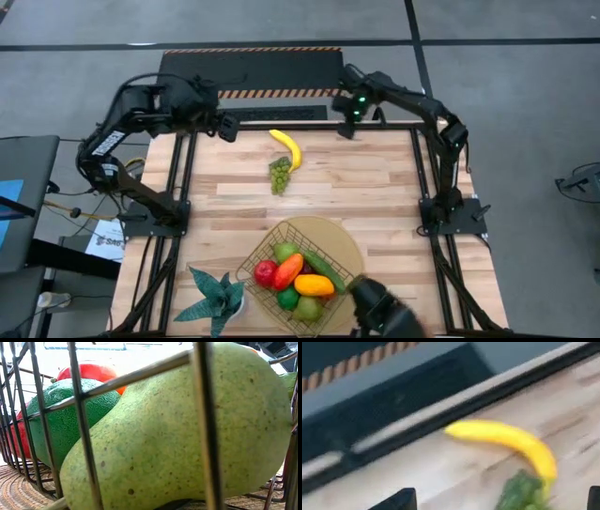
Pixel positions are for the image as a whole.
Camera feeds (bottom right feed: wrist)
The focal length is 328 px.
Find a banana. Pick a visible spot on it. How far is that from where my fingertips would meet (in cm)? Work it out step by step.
Where the fingertips would meet: pixel (503, 503), depth ≈ 11.0 cm
Banana: pixel (506, 442), depth ≈ 52.1 cm
Forward = object depth - fingertip depth = 52.1 - 11.0 = 41.1 cm
Right of the fingertips ≈ 4.4 cm
Down from the fingertips ≈ -2.4 cm
Distance = √(forward² + right² + down²) = √(41.1² + 4.4² + (-2.4)²) = 41.4 cm
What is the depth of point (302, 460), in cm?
79.6
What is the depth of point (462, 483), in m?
0.516
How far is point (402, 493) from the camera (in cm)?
10.0
